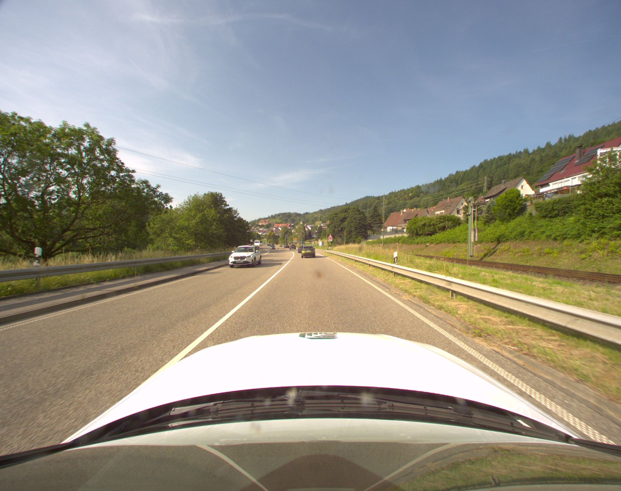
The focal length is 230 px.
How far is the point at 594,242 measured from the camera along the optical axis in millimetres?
18774

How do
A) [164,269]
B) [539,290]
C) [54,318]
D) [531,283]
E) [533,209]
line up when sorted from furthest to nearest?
[533,209] → [164,269] → [531,283] → [539,290] → [54,318]

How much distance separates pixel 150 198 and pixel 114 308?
708 inches

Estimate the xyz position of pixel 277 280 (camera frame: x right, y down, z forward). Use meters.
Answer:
(-1.66, 1.58, 10.34)

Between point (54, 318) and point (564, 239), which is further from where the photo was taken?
point (564, 239)

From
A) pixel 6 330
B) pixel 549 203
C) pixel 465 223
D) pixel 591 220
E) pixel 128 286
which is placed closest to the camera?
pixel 6 330

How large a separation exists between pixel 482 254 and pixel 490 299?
103ft

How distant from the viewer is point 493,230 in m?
34.3

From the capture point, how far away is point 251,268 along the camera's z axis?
1590cm

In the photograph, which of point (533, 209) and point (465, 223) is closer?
point (533, 209)

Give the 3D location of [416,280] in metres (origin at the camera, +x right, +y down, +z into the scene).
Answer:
(3.44, 1.20, 7.86)

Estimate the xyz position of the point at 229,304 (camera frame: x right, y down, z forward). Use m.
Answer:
(-2.24, 1.56, 6.10)

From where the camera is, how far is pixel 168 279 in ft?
35.5

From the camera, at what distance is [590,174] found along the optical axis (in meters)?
20.1

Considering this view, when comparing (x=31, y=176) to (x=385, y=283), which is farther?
(x=31, y=176)

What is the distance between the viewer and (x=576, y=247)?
1958 cm

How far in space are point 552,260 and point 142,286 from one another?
2958 centimetres

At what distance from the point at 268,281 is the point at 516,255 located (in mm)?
27854

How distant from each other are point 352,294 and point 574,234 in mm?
26502

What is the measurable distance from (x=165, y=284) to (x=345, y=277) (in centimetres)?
786

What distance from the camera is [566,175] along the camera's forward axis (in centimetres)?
3757

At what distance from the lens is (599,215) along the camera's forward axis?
63.4 feet

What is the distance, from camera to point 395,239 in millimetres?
67361
